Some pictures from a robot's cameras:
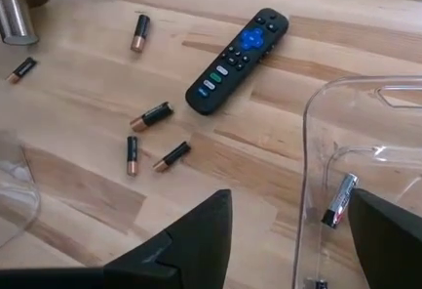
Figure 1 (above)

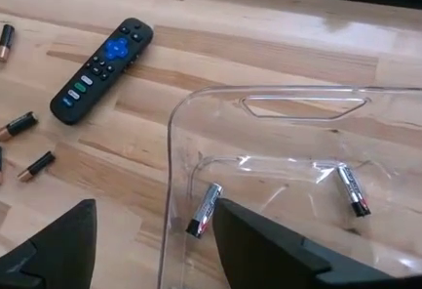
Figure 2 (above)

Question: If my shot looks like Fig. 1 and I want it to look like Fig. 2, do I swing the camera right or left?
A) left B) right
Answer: B

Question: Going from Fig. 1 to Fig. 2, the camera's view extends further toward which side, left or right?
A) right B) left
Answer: A

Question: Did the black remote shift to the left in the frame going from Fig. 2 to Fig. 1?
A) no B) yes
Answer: A

